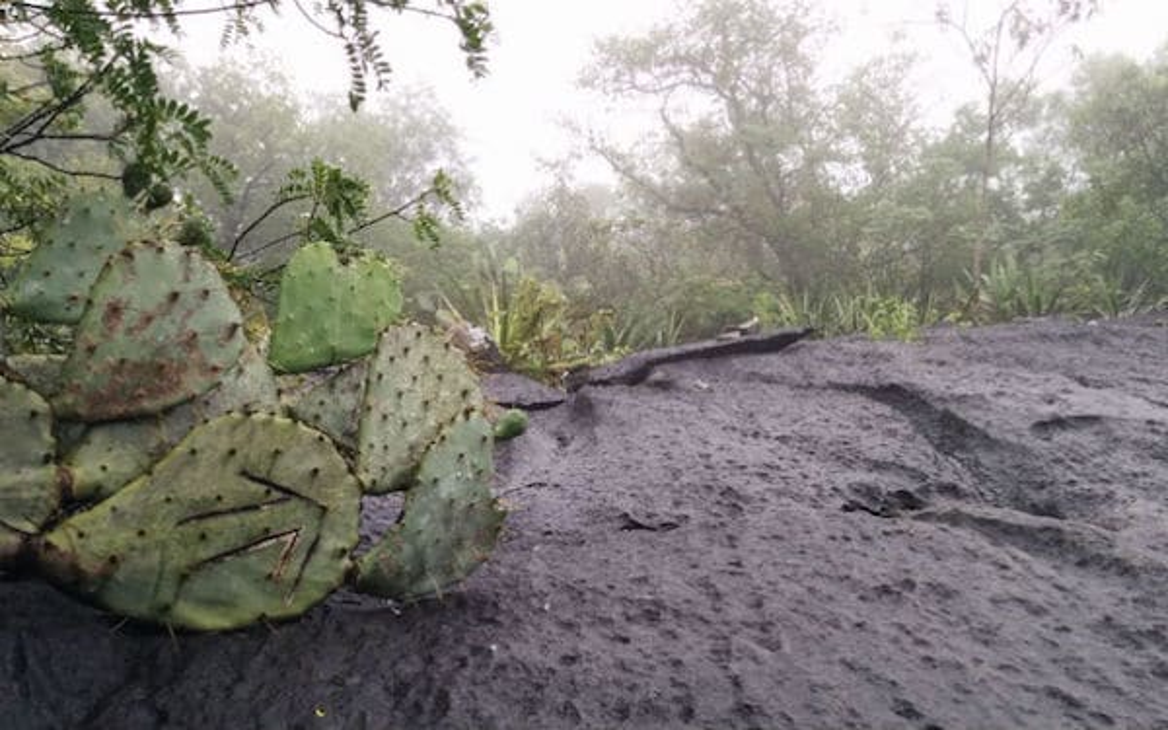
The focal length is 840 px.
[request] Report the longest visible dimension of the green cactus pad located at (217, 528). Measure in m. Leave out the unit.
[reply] 0.280
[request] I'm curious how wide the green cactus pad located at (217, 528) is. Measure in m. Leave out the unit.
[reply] 0.173
